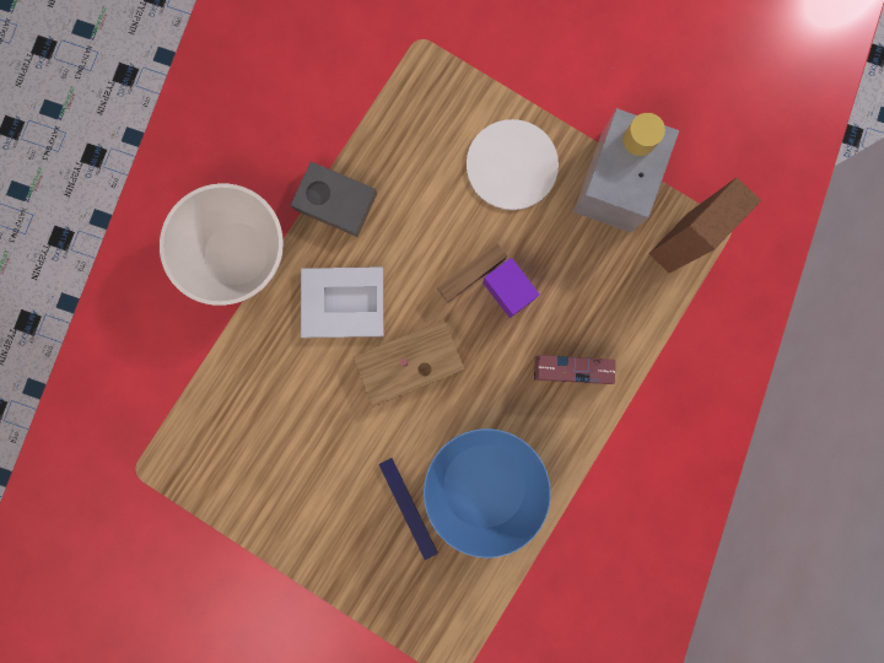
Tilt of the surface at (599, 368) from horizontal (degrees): 0
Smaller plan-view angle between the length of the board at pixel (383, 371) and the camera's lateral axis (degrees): 22
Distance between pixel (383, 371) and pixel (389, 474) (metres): 0.098
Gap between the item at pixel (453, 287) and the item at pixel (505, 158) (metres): 0.037
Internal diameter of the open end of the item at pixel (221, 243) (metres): 0.105
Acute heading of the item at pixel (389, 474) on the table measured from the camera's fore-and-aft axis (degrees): 25
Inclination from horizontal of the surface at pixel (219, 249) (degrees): 0
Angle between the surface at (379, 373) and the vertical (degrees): 90
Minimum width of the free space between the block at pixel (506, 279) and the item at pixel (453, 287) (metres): 0.005
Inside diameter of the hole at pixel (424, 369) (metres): 0.013
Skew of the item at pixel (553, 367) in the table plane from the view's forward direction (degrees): 85
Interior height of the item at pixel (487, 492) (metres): 0.045
